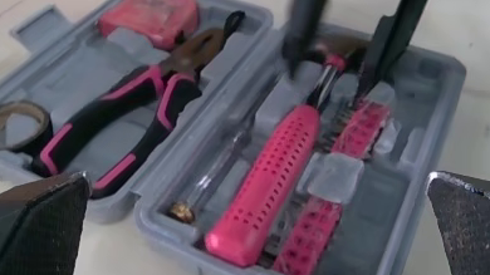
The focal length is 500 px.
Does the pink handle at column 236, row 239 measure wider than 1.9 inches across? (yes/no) no
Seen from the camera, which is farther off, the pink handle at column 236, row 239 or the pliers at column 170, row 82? the pliers
